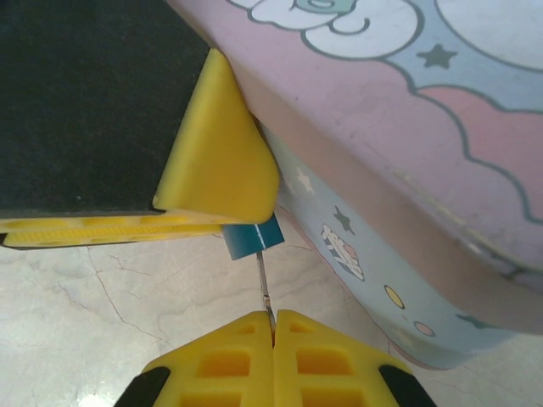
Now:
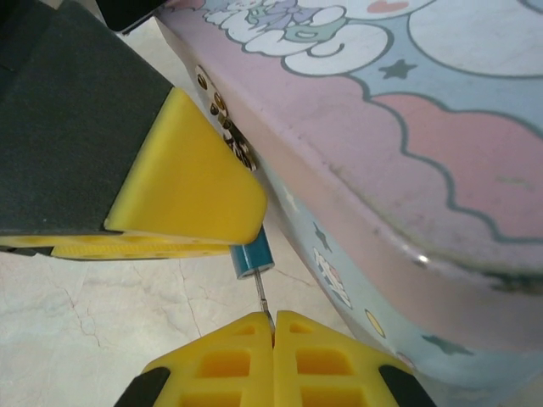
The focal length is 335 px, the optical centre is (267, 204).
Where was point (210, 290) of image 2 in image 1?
[126, 259]
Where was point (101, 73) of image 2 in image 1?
moved
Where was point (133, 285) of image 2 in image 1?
[12, 261]
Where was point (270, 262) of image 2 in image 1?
moved
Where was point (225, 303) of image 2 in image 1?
[146, 273]
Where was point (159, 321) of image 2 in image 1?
[57, 301]
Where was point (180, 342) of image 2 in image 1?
[89, 322]
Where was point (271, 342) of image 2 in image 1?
on the gripper
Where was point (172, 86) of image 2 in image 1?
moved
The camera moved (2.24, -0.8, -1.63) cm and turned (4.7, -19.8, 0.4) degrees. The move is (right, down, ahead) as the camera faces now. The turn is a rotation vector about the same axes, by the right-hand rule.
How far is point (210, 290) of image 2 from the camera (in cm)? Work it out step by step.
Match in image 1: (126, 259)
Lens distortion: small
With the camera's turn undone = (126, 259) rotated by (-4.7, 19.8, -0.4) degrees = (249, 283)
Shift in x = 249 - 210 = 39 px
Pixels from centre = 249 - 267 = -18 px
Depth = (focal length × move right - pixels from centre × move ahead) / shift = (335 × 2.24 - (-18) × (-1.63)) / 39 = (750.4 - 29.34) / 39 = 721.06 / 39 = 18.5 cm
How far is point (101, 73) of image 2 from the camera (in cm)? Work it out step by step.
Match in image 1: it moved, so can't triangulate
Depth ≈ 7.0 cm
